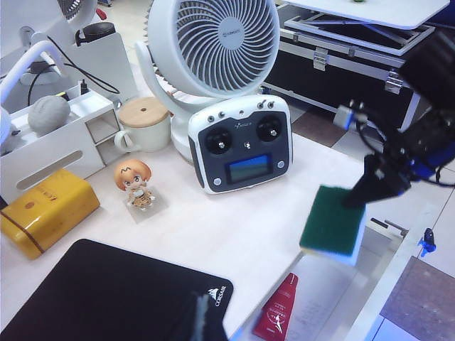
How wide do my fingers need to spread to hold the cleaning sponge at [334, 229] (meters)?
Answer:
0.070 m.
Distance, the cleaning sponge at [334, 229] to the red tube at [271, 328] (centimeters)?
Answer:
23.5 cm.
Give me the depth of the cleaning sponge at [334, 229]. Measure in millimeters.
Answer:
429 mm.
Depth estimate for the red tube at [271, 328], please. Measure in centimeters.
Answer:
54.9 cm.
